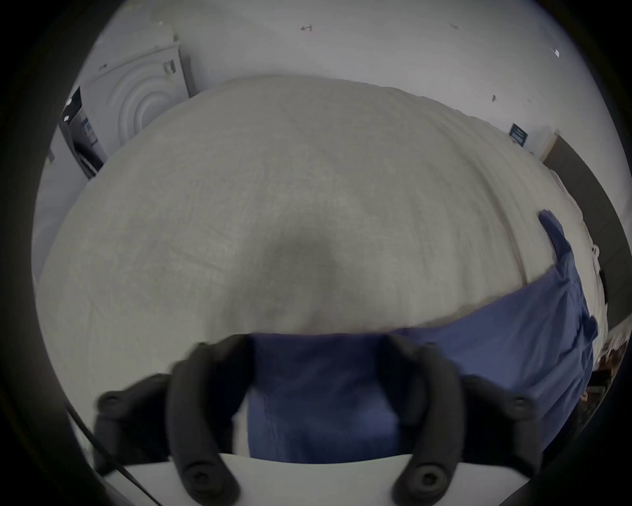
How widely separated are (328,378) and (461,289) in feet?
0.40

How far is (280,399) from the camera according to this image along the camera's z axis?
0.312ft

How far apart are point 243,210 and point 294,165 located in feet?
0.24

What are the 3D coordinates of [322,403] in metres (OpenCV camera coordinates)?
(0.004, 0.096, 0.095)

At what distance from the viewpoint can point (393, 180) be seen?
0.17m

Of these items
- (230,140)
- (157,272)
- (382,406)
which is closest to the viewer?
(382,406)

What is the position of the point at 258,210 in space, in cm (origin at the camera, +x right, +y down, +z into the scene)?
(-4.8, -3.6, 14.8)

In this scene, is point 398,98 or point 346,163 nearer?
point 346,163

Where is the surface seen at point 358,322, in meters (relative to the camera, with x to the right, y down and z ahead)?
(0.026, 0.043, 0.109)

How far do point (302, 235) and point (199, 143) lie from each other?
0.778ft

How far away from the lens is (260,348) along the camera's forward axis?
0.11m

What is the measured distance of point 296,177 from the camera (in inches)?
6.61

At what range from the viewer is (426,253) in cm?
13.2

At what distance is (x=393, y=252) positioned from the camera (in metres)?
0.13

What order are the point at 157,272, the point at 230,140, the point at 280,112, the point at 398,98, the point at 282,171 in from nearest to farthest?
the point at 157,272
the point at 282,171
the point at 230,140
the point at 280,112
the point at 398,98

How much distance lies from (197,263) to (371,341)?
0.14 m

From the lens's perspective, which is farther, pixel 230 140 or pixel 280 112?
pixel 280 112

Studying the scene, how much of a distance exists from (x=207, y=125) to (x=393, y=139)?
31.7 centimetres

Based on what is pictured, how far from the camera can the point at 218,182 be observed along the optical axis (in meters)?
0.17

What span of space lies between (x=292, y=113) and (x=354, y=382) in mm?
354

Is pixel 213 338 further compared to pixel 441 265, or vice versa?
pixel 441 265

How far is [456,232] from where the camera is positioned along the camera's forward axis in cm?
14.4

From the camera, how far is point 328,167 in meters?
0.18
